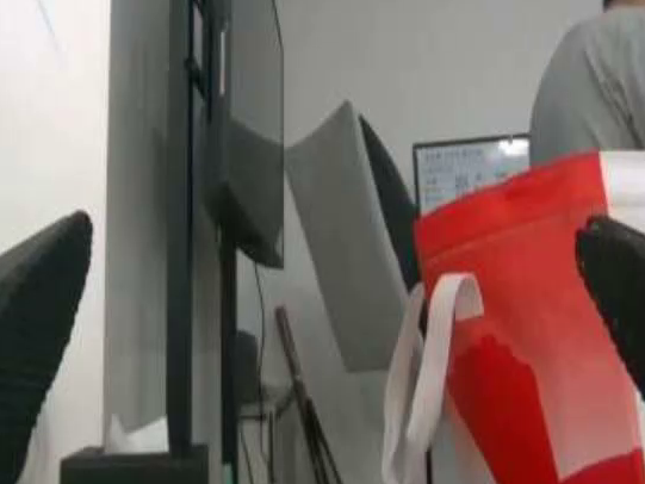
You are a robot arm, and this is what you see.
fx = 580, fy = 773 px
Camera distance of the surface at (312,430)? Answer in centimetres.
Close to 273.0 centimetres.

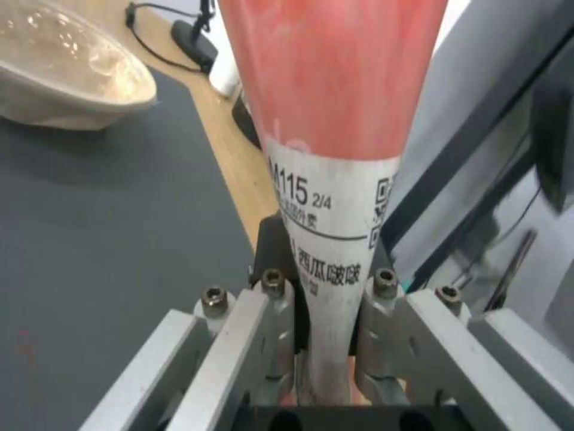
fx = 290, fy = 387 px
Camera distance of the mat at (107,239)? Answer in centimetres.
Close to 29.1 centimetres.

